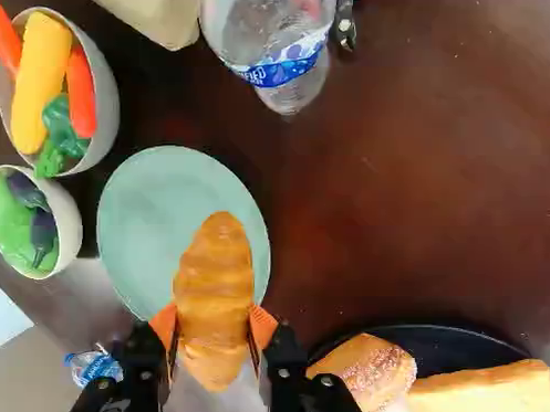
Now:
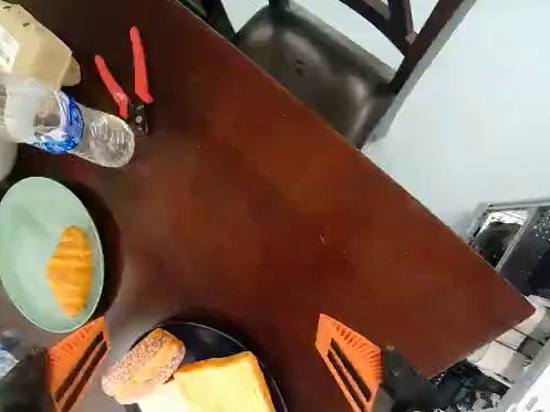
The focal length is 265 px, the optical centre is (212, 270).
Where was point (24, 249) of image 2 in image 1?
[138, 244]
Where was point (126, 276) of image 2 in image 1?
[299, 267]
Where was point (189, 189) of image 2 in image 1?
[430, 128]
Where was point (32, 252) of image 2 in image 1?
[149, 247]
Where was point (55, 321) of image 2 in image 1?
hidden
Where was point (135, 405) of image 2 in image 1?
out of view
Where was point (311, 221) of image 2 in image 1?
out of view
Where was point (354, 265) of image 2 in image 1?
out of view
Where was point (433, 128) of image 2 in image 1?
out of view
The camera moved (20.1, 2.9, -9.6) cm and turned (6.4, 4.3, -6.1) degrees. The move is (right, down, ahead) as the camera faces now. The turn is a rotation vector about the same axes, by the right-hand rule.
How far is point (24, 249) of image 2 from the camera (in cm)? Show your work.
Same point in image 1: (138, 244)
Lens distortion: small
Without the rotation = (138, 244) rotated by (-6.4, -4.3, 6.1) degrees = (118, 264)
Shift in x = 118 - 24 = 94 px
Pixels from centre = 118 - 212 = -94 px
Depth = (focal length * move right - pixels from centre * move ahead) / shift = (265 * 20.1 - (-94) * (-9.6)) / 94 = (5326.5 - 902.4) / 94 = 4424.1 / 94 = 47.1 cm
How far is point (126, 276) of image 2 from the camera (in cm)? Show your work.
Same point in image 1: (299, 267)
Lens distortion: small
Without the rotation = (299, 267) rotated by (-6.4, -4.3, 6.1) degrees = (276, 305)
Shift in x = 276 - 126 = 150 px
Pixels from centre = 276 - 212 = 64 px
Depth = (focal length * move right - pixels from centre * move ahead) / shift = (265 * 20.1 - 64 * (-9.6)) / 150 = (5326.5 - (-614.4)) / 150 = 5940.9 / 150 = 39.6 cm
